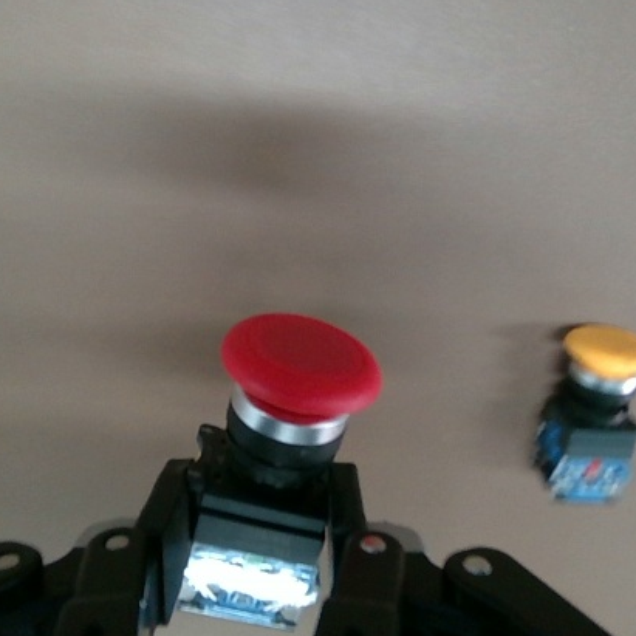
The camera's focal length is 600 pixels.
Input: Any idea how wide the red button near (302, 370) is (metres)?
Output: ~0.037 metres
